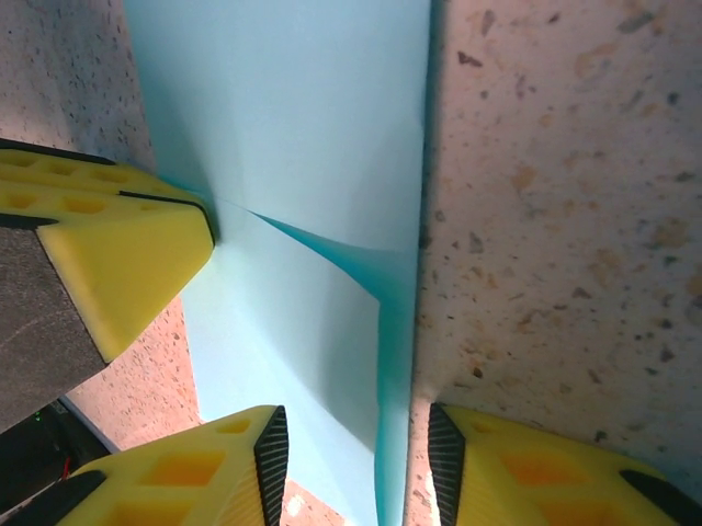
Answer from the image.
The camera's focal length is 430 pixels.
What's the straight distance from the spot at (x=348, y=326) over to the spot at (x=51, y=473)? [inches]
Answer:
15.4 inches
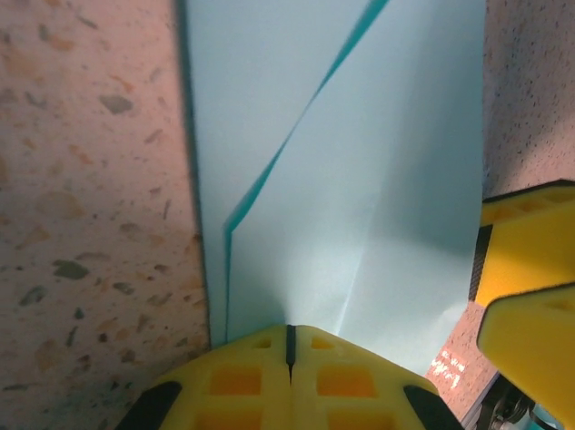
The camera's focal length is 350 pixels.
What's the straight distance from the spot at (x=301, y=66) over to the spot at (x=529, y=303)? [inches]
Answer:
2.9 inches
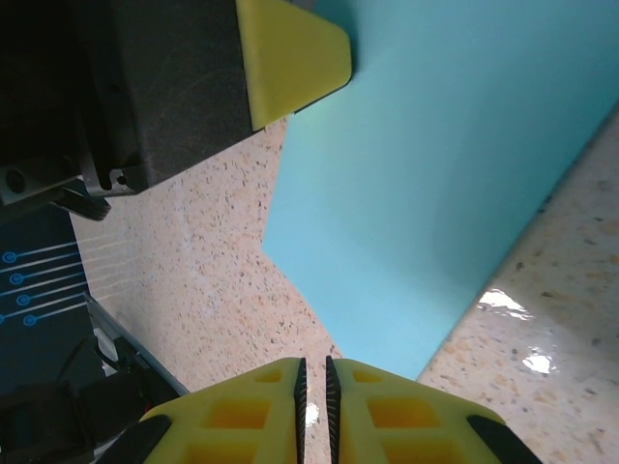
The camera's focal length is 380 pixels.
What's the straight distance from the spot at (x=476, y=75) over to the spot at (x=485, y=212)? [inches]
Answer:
1.4 inches
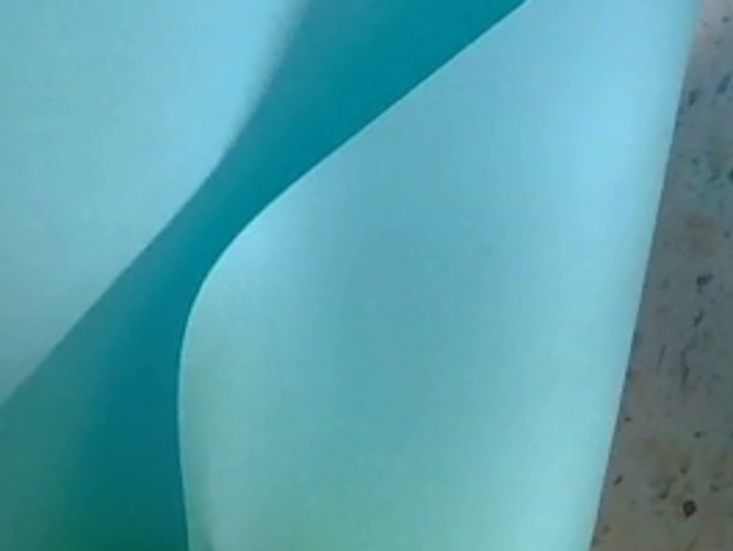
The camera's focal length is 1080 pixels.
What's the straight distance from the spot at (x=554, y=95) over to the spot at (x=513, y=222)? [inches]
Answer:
0.5 inches
